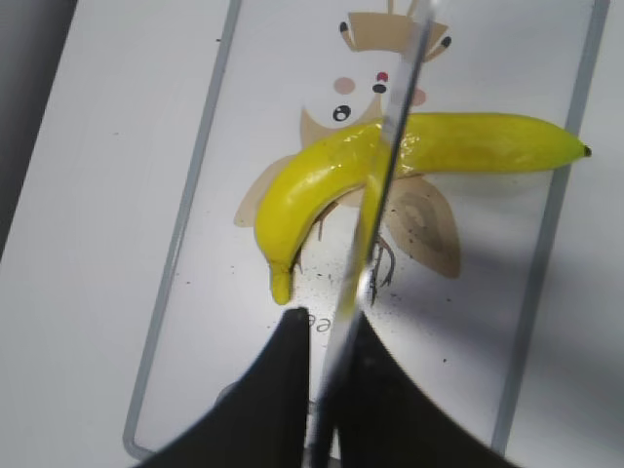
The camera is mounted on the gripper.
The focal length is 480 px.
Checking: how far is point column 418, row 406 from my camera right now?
0.08 meters
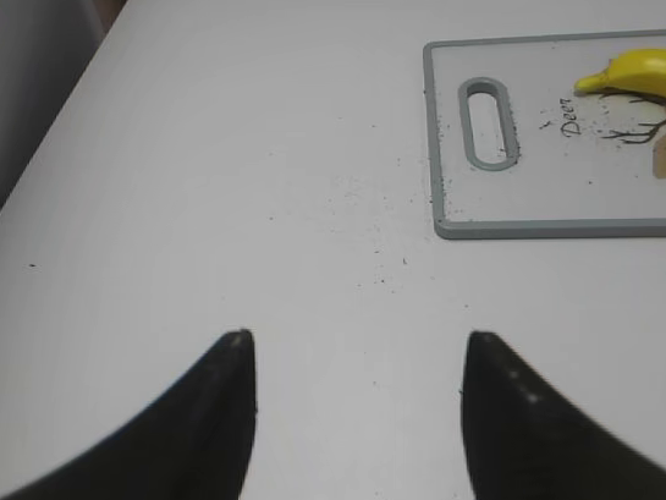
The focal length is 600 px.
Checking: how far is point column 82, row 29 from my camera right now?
0.66 meters
